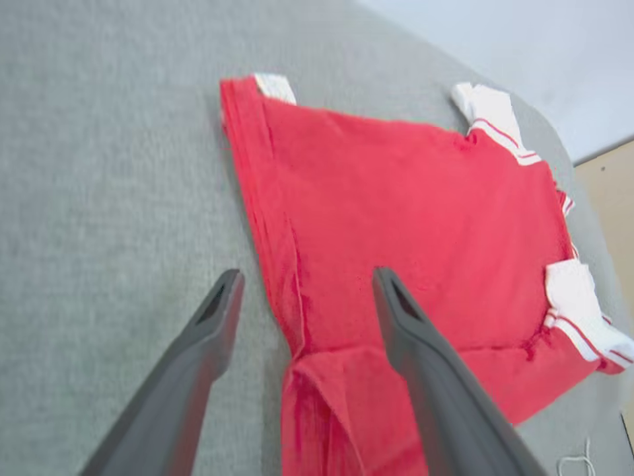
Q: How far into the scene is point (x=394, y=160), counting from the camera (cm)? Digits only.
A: 22.2
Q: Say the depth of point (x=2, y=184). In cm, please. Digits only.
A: 10.3
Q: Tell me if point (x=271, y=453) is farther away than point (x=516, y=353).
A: no
